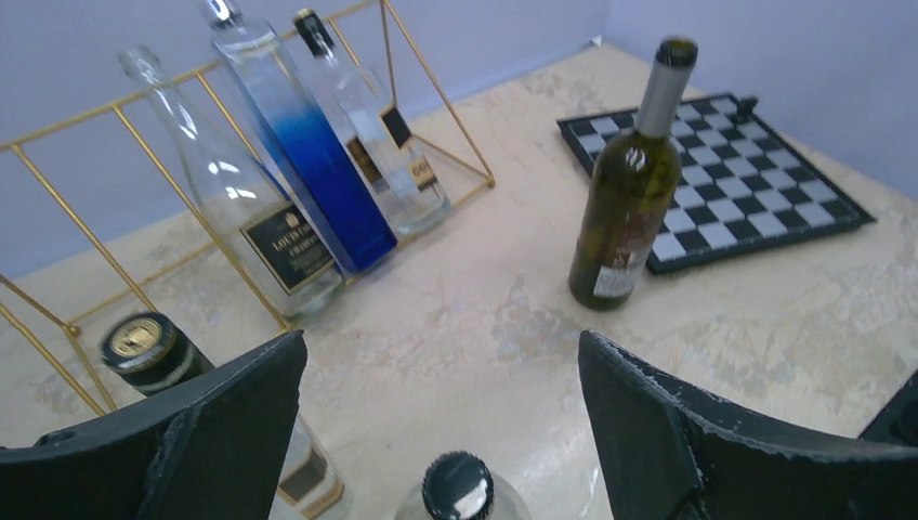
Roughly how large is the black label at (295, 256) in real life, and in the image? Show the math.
Real size ≈ 7.4 cm
Edges: (267, 217), (312, 278)
Size in pixels = √((312 − 267)² + (278 − 217)²) = 76 px
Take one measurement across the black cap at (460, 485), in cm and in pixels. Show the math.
Real size ≈ 2.7 cm
Edges: (422, 485), (493, 485)
Size in pixels = 493 − 422 = 71 px
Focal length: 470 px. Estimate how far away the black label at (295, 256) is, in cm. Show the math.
Depth = focal length × real size ÷ size in pixels = 470 × 7.4 ÷ 76 = 45.8 cm
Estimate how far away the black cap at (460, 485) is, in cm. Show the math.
Depth = focal length × real size ÷ size in pixels = 470 × 2.7 ÷ 71 = 17.9 cm
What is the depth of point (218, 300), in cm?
54.9
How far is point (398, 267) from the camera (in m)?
0.579
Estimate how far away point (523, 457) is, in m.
0.431
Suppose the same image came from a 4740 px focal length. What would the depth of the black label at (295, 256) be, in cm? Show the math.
Depth = focal length × real size ÷ size in pixels = 4740 × 7.4 ÷ 76 = 461.5 cm
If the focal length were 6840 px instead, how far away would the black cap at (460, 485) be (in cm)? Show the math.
Depth = focal length × real size ÷ size in pixels = 6840 × 2.7 ÷ 71 = 260.1 cm
